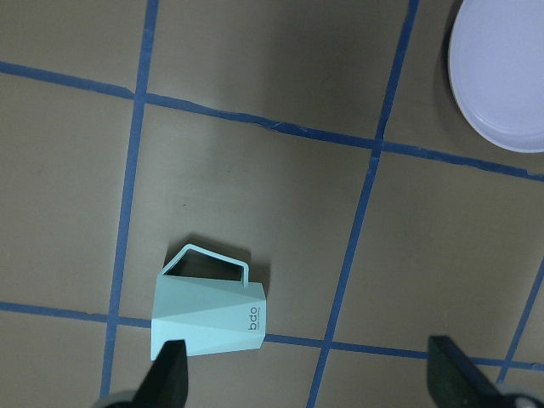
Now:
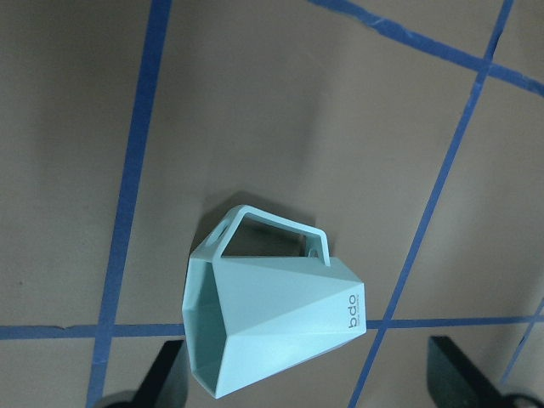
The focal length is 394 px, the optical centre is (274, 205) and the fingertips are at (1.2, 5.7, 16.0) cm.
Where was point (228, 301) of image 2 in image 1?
[158, 299]
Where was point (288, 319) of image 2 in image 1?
[197, 315]
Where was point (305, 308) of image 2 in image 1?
[211, 310]
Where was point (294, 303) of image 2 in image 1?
[204, 306]
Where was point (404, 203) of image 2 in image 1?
[325, 246]
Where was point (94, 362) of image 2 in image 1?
[107, 339]
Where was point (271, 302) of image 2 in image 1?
[188, 303]
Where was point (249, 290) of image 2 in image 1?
[175, 295]
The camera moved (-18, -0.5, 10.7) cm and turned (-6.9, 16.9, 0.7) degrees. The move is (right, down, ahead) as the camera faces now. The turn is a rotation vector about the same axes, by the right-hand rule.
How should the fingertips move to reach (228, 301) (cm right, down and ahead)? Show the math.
Same point in image 1: (158, 299)
Lens distortion: small
With the camera's turn undone = (158, 299) rotated by (6.9, -16.9, -0.7) degrees = (21, 262)
Parallax in x = 21 - 228 = -207 px
Pixels from centre = 21 - 274 = -253 px
Depth = (focal length * move right - pixels from centre * move ahead) / parallax = (394 * (-18) - (-253) * 10.7) / (-207) = (-7092 - (-2707.1)) / (-207) = -4384.9 / (-207) = 21.2 cm
Right of the camera = (x - centre x) * depth / focal length = (228 - 274) * 21.2 / 394 = -2.5 cm
Down from the camera = (y - centre y) * depth / focal length = (301 - 205) * 21.2 / 394 = 5.2 cm
From the fingertips = (right, down, depth) - fingertips = (-2.5, 5.2, 21.2) - (1.2, 5.7, 16.0) = (-3.7, -0.5, 5.2) cm
Would the fingertips close on that exact spot? no
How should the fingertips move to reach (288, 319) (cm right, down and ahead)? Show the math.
Same point in image 1: (197, 315)
Lens distortion: small
With the camera's turn undone = (197, 315) rotated by (6.9, -16.9, -0.7) degrees = (70, 276)
Parallax in x = 70 - 288 = -218 px
Pixels from centre = 70 - 274 = -204 px
Depth = (focal length * move right - pixels from centre * move ahead) / parallax = (394 * (-18) - (-204) * 10.7) / (-218) = (-7092 - (-2182.8)) / (-218) = -4909.2 / (-218) = 22.5 cm
Right of the camera = (x - centre x) * depth / focal length = (288 - 274) * 22.5 / 394 = 0.8 cm
Down from the camera = (y - centre y) * depth / focal length = (319 - 205) * 22.5 / 394 = 6.5 cm
From the fingertips = (right, down, depth) - fingertips = (0.8, 6.5, 22.5) - (1.2, 5.7, 16.0) = (-0.4, 0.8, 6.5) cm
Would the fingertips close on that exact spot? no
